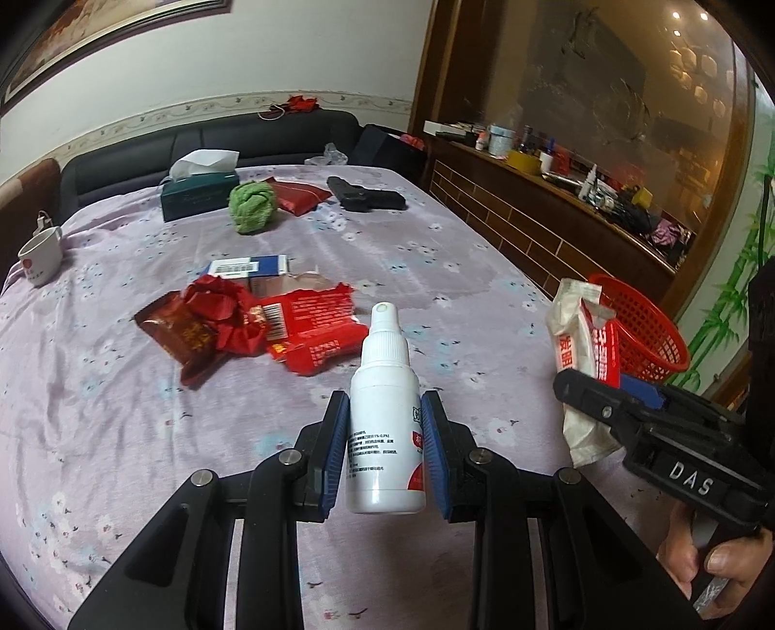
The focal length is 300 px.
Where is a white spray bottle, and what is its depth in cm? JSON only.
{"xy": [385, 416], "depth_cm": 10.1}
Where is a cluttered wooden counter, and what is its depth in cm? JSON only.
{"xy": [581, 193], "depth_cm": 60.0}
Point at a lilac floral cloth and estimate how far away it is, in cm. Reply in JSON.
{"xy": [461, 270], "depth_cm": 37.0}
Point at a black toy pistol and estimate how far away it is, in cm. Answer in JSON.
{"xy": [365, 196], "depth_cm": 47.1}
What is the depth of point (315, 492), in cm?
6.7
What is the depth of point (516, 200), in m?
0.772
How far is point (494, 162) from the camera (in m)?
0.792
